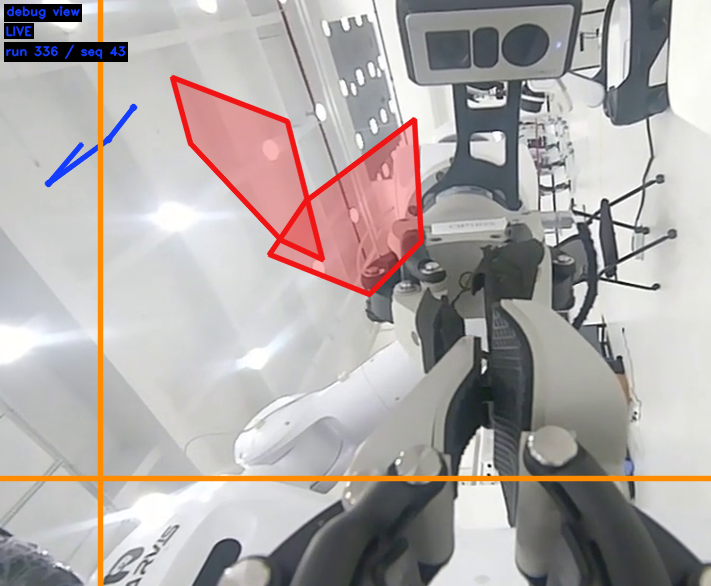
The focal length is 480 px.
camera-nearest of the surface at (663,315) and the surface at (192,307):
the surface at (663,315)
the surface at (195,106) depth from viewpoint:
7.30 metres
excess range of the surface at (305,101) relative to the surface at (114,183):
1.79 metres
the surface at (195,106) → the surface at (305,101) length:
1.74 metres
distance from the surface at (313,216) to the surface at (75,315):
3.58 metres
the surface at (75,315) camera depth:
5.98 metres
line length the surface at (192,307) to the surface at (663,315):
5.73 metres
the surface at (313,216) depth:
8.35 metres
